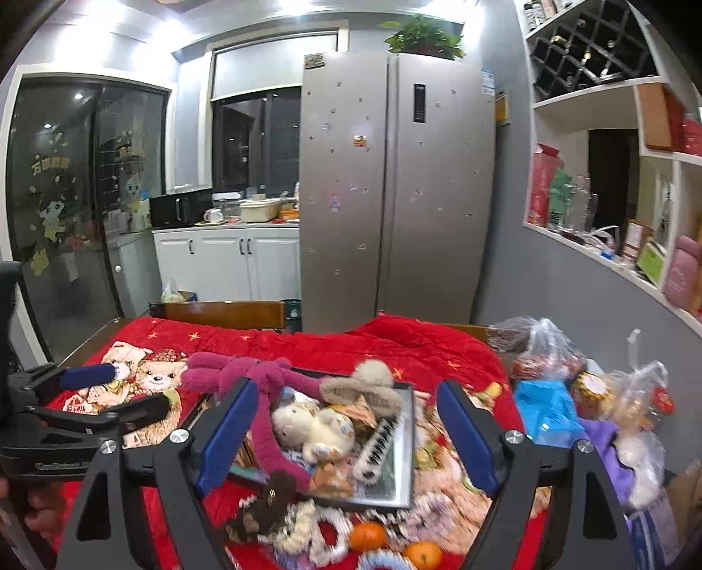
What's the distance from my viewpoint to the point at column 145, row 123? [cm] about 150.1 cm
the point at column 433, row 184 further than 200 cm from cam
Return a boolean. false
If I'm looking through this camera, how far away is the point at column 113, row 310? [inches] about 57.8 in
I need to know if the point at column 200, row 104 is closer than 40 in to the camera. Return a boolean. false
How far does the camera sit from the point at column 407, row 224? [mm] about 1208 mm
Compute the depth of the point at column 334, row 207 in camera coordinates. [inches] about 47.7 in
